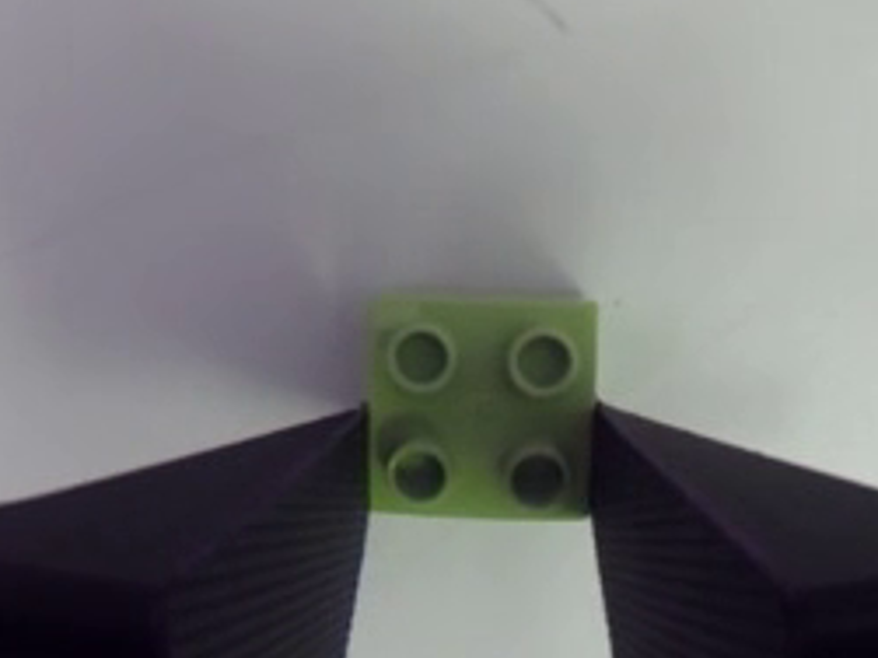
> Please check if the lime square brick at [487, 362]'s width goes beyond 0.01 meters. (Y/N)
Y
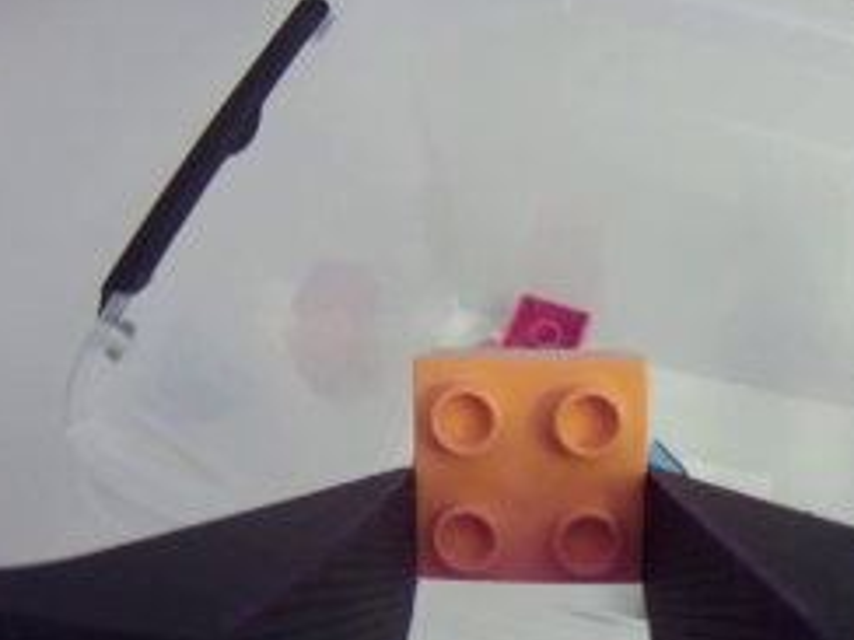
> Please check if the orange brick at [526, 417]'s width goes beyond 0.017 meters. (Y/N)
Y
